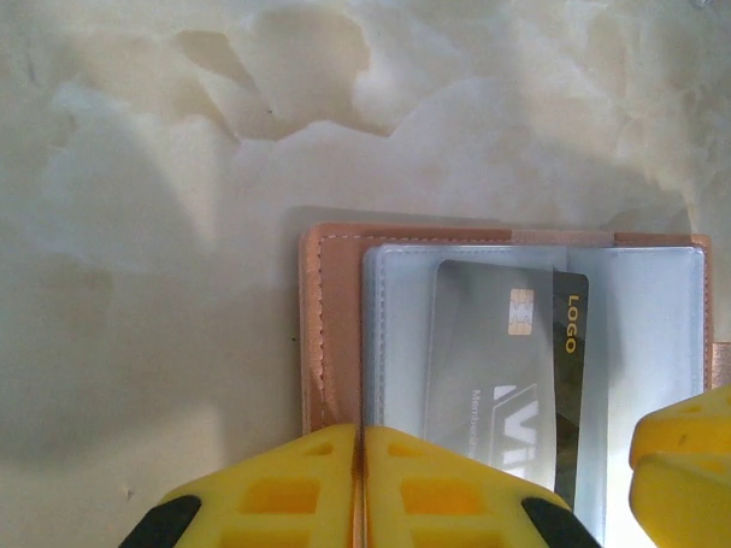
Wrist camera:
Query: Tell me the distance from the viewpoint to point (x=23, y=400). Give it in centimeters.
Result: 7.3 cm.
Query: Who's closer to the camera, point (x=482, y=504) or point (x=220, y=90)?
Result: Point (x=482, y=504).
Query: Looking at this photo, is point (x=706, y=326) or point (x=0, y=478) farther from where the picture was taken?
Result: Point (x=706, y=326).
Query: Give the depth of point (x=265, y=161) relative to the camera. Give it in centimeters.
Result: 9.2 cm.
Query: What depth would a depth sensor at the camera report for point (x=160, y=13) (centimeters)?
Result: 8.2 cm.
Query: Determine the distance from point (x=160, y=13) to point (x=706, y=326). Give it in centimeters.
Result: 18.1 cm.
